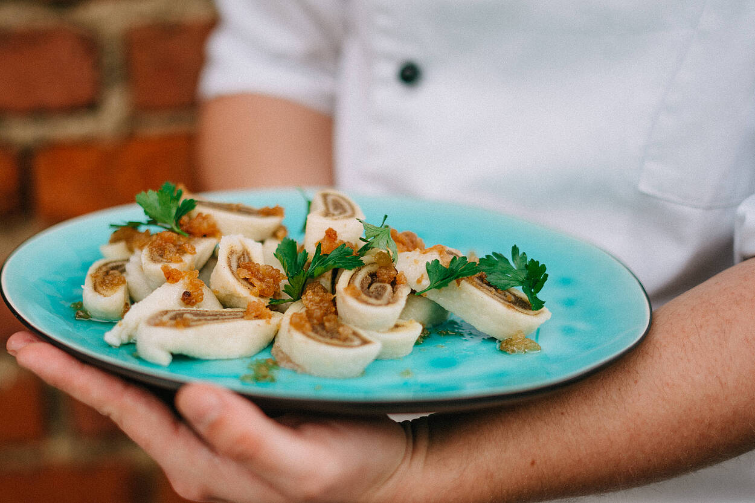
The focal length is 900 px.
What's the distance to the brown filling swirl at [193, 317] from the camera position?
approximately 14.1 in

Can you measure the parsley sprig at [493, 273] to the food on plate at [298, 280]?
approximately 3.3 in

how far away is the spiral-filled dumpling slice at [473, 298] from the camera in this shot
approximately 14.8 in

Guess how far the parsley sprig at [493, 273] is from the lens.
approximately 15.2 in

What is the depth value of the green herb garnish at [314, 268]?
approximately 15.0 in

Could you figure out which of the food on plate at [298, 280] and the spot at [680, 231] is farther away?
the spot at [680, 231]

Now determine: the spot at [25, 60] or the spot at [734, 71], which is farther from the camera?
the spot at [25, 60]

Could you tell me how far apart the green herb garnish at [314, 268] and the spiral-filled dumpling slice at [473, 298] really are?
approximately 2.7 in

